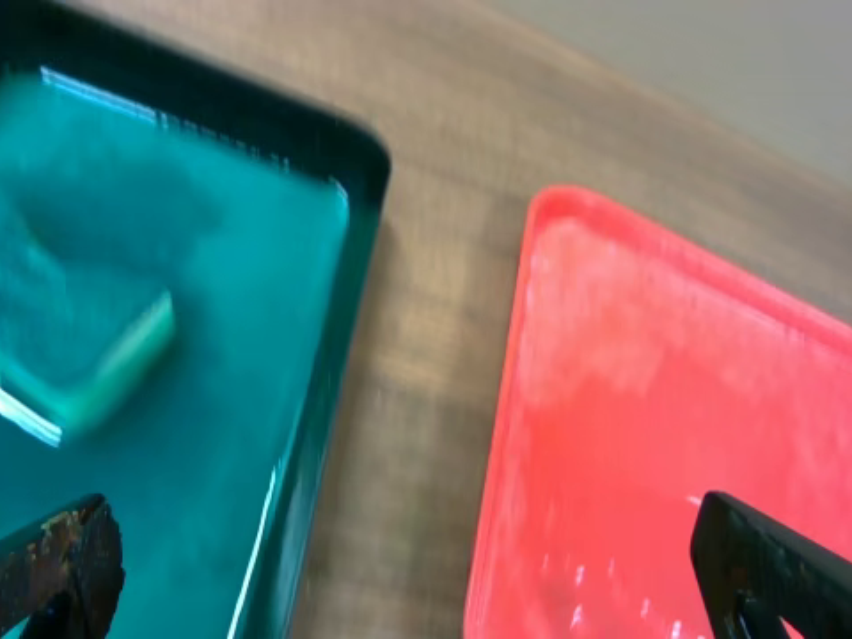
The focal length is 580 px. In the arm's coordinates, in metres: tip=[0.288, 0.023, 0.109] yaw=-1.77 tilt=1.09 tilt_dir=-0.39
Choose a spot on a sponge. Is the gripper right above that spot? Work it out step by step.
Sponge: at (61, 322)
Going straight down, the gripper lands at: (282, 610)
Offset right in the image ≈ -0.084 m
Offset up in the image ≈ 0.076 m
Image right, in the arm's axes = (cos(yaw), sin(yaw)) = (cos(-1.77), sin(-1.77)) = (-0.198, -0.980)
Image up, in the arm's axes = (-sin(yaw), cos(yaw)) = (0.980, -0.198)
Move = offset right × image right + offset up × image up = -0.084 × (-0.198, -0.980) + 0.076 × (0.980, -0.198) = (0.091, 0.067) m
Goal = tip + move = (0.288, 0.023) + (0.091, 0.067) = (0.379, 0.090) m
Length of the move = √(0.091² + 0.067²) = 0.113 m
Lined up (within 0.02 m)? 0.113 ≥ 0.02, so no
